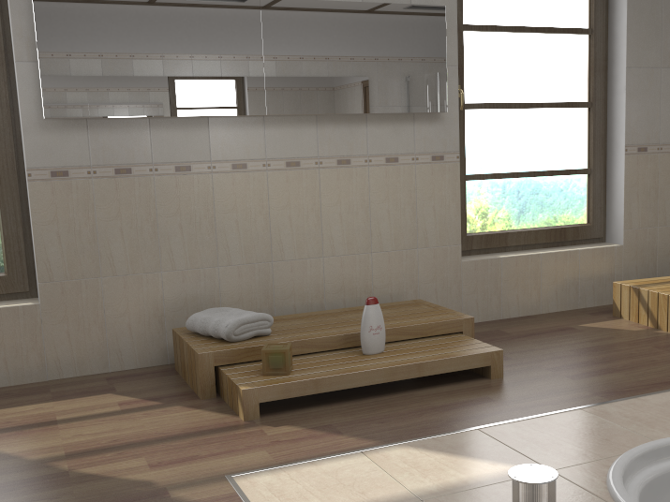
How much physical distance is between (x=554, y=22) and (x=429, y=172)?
4.59 ft

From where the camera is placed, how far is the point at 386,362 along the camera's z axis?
378 centimetres

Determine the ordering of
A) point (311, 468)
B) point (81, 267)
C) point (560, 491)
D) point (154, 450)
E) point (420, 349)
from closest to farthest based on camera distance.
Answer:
point (560, 491), point (311, 468), point (154, 450), point (420, 349), point (81, 267)

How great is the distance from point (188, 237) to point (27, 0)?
4.47 ft

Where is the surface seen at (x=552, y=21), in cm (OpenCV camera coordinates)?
(141, -149, 539)

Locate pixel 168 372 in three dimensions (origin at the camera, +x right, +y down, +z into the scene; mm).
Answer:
(-862, 630, 4336)

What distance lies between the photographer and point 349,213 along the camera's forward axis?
480 cm

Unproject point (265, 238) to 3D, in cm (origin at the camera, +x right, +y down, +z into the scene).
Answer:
(-38, -7, 463)

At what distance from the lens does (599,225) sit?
18.6ft

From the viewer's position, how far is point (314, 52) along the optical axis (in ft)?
14.9

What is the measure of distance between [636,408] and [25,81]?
3.19 meters

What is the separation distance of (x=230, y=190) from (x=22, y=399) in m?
1.48

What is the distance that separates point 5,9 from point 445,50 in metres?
2.33

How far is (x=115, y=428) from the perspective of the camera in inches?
137

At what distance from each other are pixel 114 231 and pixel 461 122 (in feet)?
7.25

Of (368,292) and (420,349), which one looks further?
(368,292)

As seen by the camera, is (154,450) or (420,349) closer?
(154,450)

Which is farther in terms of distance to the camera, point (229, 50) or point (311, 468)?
point (229, 50)

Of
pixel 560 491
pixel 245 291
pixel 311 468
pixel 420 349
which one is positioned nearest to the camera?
pixel 560 491

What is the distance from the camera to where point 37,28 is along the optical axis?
404 cm

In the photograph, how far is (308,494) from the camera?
2.70m

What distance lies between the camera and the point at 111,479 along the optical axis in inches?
115

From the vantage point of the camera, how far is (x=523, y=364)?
13.6ft
